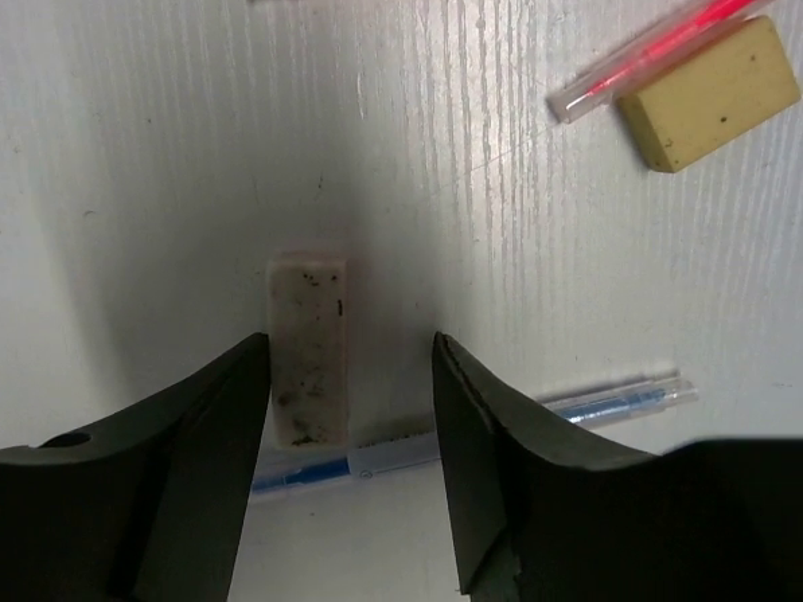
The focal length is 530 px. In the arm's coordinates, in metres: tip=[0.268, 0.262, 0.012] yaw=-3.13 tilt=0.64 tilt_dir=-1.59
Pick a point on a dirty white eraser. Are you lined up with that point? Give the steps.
Dirty white eraser: pixel (308, 347)
Spot straight below the gripper: (350, 346)
Error right in the picture ≈ -0.011 m
Error up in the picture ≈ 0.002 m
Picture right, in the arm's axes = (cos(yaw), sin(yaw)) = (cos(-3.13), sin(-3.13)) = (-1.000, -0.012)
Picture up, in the arm's axes = (-sin(yaw), cos(yaw)) = (0.012, -1.000)
Move = error right · picture right + error up · picture up = -0.011 · (-1.000, -0.012) + 0.002 · (0.012, -1.000) = (0.011, -0.002) m
Target = tip + move = (0.268, 0.262) + (0.011, -0.002) = (0.279, 0.260) m
Distance to move = √(0.011² + (-0.002)²) = 0.011 m
Lined up (within 0.02 m)? 0.011 < 0.02, so yes
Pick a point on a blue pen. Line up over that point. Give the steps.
Blue pen: pixel (400, 454)
Spot straight below the gripper: (350, 346)
Error right in the picture ≈ 0.015 m
Error up in the picture ≈ -0.034 m
Picture right, in the arm's axes = (cos(yaw), sin(yaw)) = (cos(-3.13), sin(-3.13)) = (-1.000, -0.012)
Picture up, in the arm's axes = (-sin(yaw), cos(yaw)) = (0.012, -1.000)
Move = error right · picture right + error up · picture up = 0.015 · (-1.000, -0.012) + (-0.034) · (0.012, -1.000) = (-0.015, 0.034) m
Target = tip + move = (0.268, 0.262) + (-0.015, 0.034) = (0.253, 0.296) m
Distance to move = √((-0.015)² + 0.034²) = 0.037 m
Already lined up (within 0.02 m)? 0.037 ≥ 0.02, so no
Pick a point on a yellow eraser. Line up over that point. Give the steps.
Yellow eraser: pixel (708, 92)
Spot straight below the gripper: (350, 346)
Error right in the picture ≈ 0.083 m
Error up in the picture ≈ 0.068 m
Picture right, in the arm's axes = (cos(yaw), sin(yaw)) = (cos(-3.13), sin(-3.13)) = (-1.000, -0.012)
Picture up, in the arm's axes = (-sin(yaw), cos(yaw)) = (0.012, -1.000)
Move = error right · picture right + error up · picture up = 0.083 · (-1.000, -0.012) + 0.068 · (0.012, -1.000) = (-0.082, -0.069) m
Target = tip + move = (0.268, 0.262) + (-0.082, -0.069) = (0.186, 0.193) m
Distance to move = √((-0.082)² + (-0.069)²) = 0.107 m
Already lined up (within 0.02 m)? 0.107 ≥ 0.02, so no
